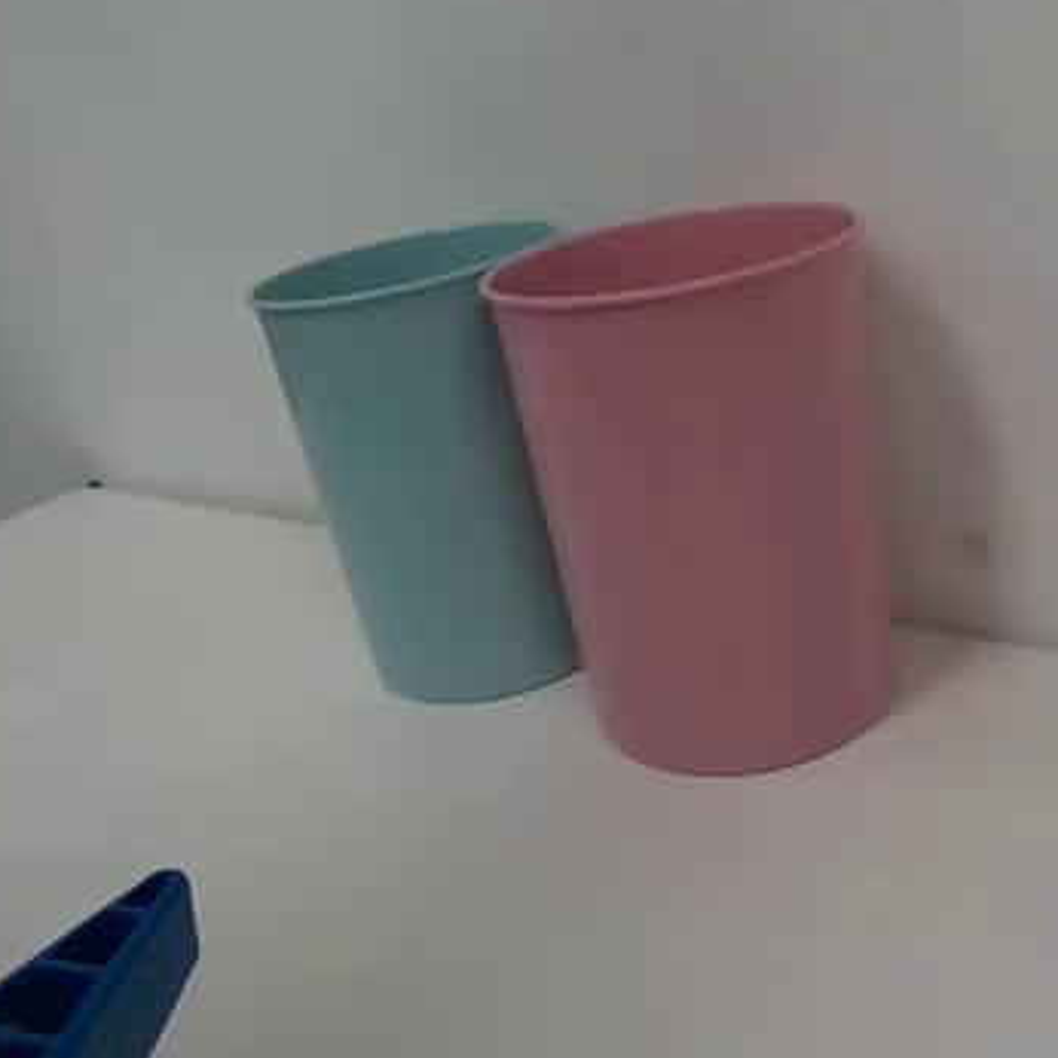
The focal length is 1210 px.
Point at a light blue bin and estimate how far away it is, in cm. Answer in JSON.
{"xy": [399, 392], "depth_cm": 56.1}
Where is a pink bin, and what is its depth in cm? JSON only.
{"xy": [704, 438], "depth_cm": 46.9}
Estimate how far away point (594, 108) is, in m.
0.618
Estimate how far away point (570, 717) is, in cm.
60.8
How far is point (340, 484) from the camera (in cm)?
60.1
